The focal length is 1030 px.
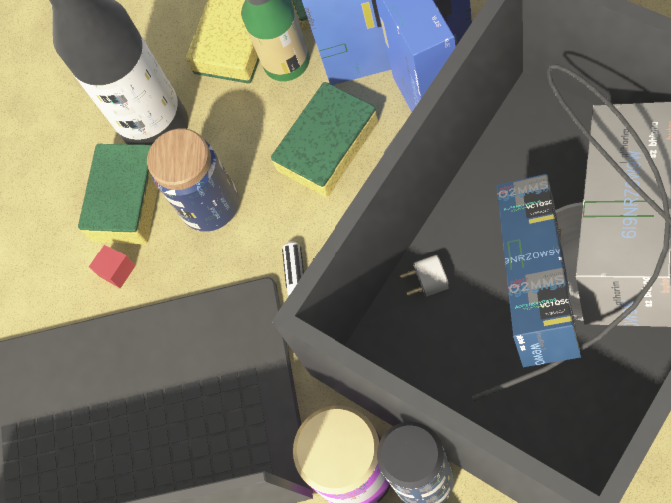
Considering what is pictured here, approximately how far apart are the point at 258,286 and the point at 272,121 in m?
0.195

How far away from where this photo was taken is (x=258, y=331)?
39.69 inches

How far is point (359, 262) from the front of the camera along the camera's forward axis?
3.009 ft

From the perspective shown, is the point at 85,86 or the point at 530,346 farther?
the point at 85,86

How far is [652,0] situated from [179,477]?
2.250 feet

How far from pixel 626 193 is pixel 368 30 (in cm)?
31.5

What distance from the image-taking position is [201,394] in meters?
0.994

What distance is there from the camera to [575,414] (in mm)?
937

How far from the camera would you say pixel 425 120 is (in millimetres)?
887

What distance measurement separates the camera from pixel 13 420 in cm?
101.7

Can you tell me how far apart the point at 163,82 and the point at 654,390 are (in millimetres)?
563

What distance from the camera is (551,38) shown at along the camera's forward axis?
3.243ft

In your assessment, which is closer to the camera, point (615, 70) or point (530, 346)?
point (530, 346)

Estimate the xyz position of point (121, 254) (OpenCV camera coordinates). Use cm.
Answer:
(-21.9, 0.4, 104.6)

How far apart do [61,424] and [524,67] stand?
0.591m

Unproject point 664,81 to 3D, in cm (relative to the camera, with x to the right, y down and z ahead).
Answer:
(29.9, -15.5, 94.3)

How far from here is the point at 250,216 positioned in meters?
1.070

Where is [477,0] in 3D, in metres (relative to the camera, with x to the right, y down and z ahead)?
(0.155, -0.273, 1.121)

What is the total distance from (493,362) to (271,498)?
24.9 centimetres

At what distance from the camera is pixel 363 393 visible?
34.93 inches
